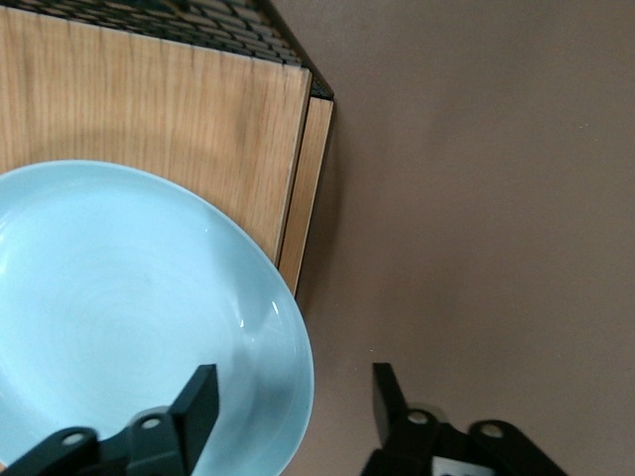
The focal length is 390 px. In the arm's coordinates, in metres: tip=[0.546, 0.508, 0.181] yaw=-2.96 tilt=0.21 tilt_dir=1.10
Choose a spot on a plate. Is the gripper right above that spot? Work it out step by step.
Plate: at (119, 317)
Spot straight below the gripper: (296, 372)
Error right in the image ≈ -0.084 m
Error up in the image ≈ 0.020 m
Image right, in the arm's axes = (cos(yaw), sin(yaw)) = (cos(-2.96), sin(-2.96)) = (-0.984, -0.181)
Image up, in the arm's axes = (-sin(yaw), cos(yaw)) = (0.181, -0.984)
Move = error right * image right + error up * image up = -0.084 * (-0.984, -0.181) + 0.020 * (0.181, -0.984) = (0.086, -0.004) m
New position = tip + move = (0.546, 0.508) + (0.086, -0.004) = (0.632, 0.504) m
Length of the move = sqrt(0.086^2 + (-0.004)^2) = 0.086 m
Lined up (within 0.02 m)? 0.086 >= 0.02, so no
